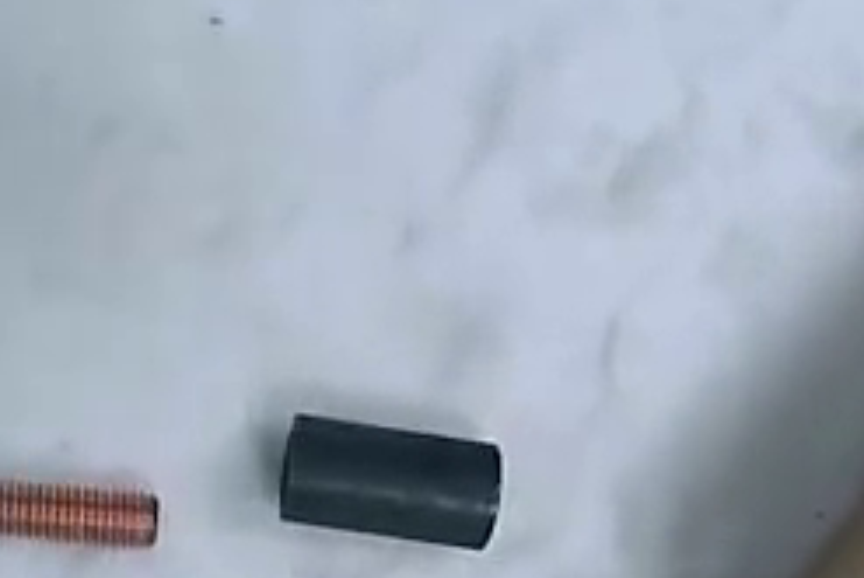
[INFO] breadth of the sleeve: 18 millimeters
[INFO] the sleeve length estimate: 35 millimeters
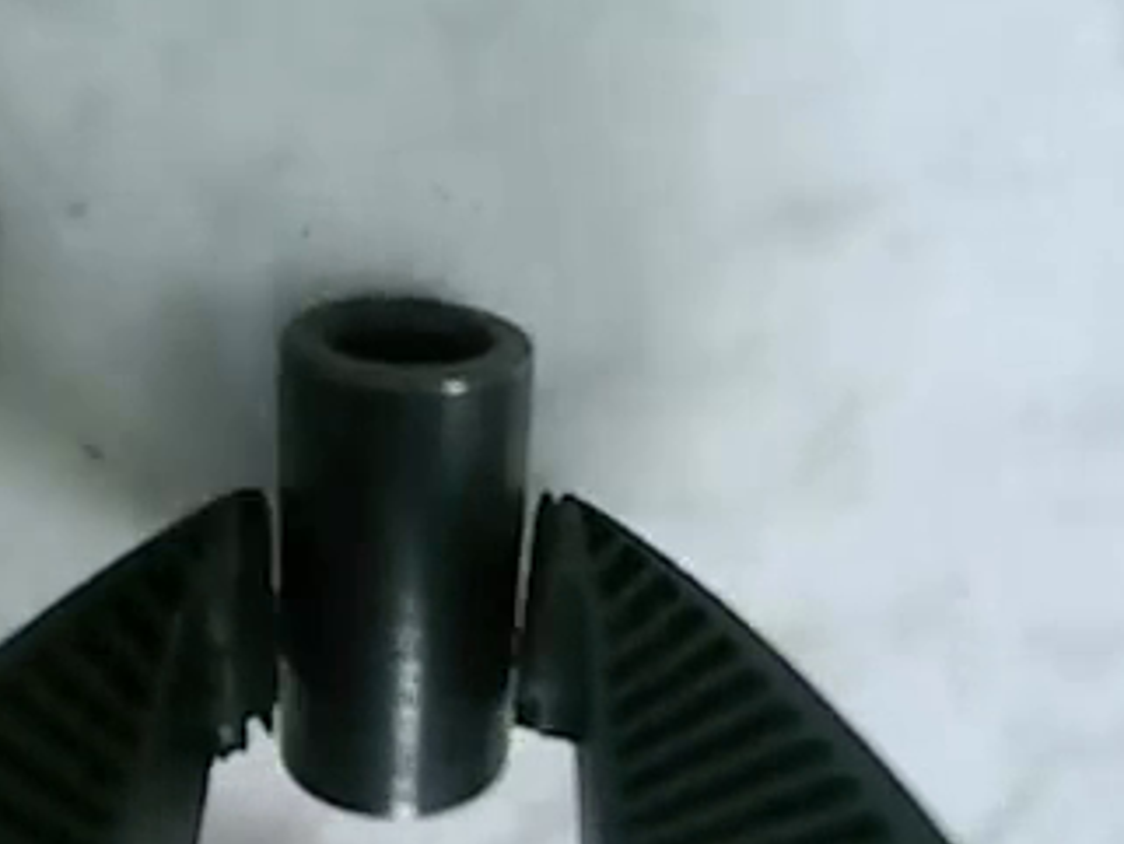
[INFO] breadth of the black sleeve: 19 millimeters
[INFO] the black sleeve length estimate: 43 millimeters
